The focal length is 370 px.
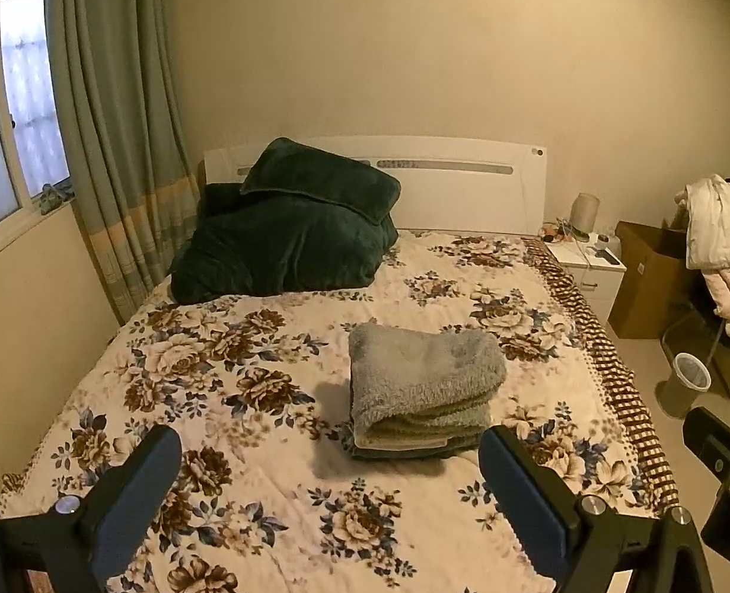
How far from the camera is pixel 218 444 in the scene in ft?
2.330

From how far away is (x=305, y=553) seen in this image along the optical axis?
517 mm

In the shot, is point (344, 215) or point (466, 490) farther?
point (344, 215)

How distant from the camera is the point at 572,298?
3.813ft

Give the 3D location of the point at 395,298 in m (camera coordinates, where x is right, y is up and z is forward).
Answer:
(0.099, -0.006, 1.190)

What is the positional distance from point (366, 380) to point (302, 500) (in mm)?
277

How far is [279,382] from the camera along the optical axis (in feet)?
2.884

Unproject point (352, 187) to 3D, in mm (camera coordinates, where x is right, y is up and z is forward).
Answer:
(-44, 440, 1424)

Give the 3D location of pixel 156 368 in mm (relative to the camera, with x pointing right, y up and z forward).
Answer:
(-592, -201, 898)

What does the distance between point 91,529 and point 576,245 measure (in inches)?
75.99

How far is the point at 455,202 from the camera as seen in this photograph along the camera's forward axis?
1.604m

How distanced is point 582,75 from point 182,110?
196.3cm

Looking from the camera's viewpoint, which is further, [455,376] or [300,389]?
[300,389]

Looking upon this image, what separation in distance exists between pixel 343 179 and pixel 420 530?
1.265 metres

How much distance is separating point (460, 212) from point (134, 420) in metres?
1.516

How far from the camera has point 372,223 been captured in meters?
1.402

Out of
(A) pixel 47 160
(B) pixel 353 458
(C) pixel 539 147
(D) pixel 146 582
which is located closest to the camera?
(D) pixel 146 582

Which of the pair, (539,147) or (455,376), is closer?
(455,376)

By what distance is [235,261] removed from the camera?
1.223m

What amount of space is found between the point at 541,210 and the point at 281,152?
1.243m

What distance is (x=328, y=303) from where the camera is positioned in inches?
45.77

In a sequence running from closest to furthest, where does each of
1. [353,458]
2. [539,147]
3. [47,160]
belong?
[353,458] → [47,160] → [539,147]

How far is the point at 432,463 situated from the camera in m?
0.684
